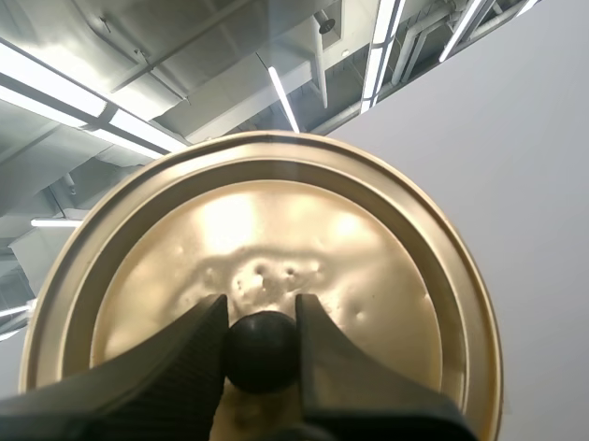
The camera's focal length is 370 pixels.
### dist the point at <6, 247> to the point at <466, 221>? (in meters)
4.313 m

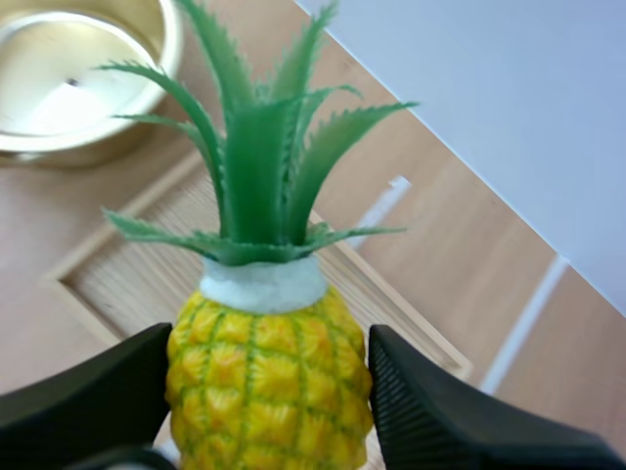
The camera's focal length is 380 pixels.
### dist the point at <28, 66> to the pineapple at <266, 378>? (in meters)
0.313 m

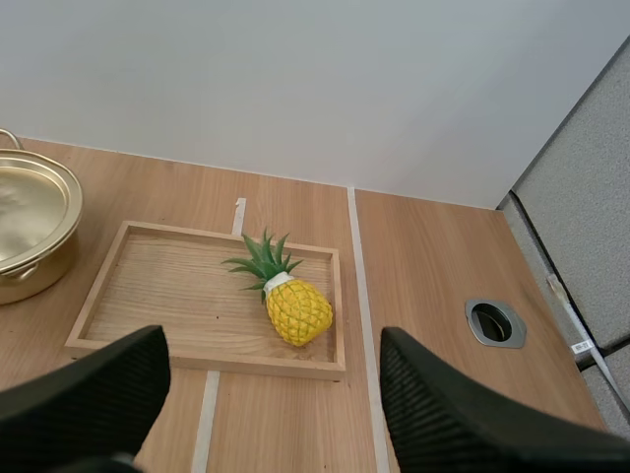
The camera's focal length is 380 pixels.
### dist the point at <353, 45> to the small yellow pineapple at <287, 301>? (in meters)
0.302 m

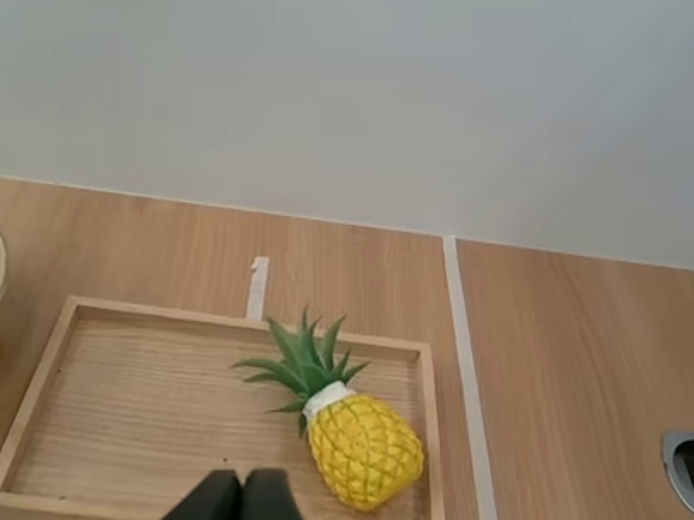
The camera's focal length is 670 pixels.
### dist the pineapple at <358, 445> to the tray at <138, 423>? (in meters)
0.146 m

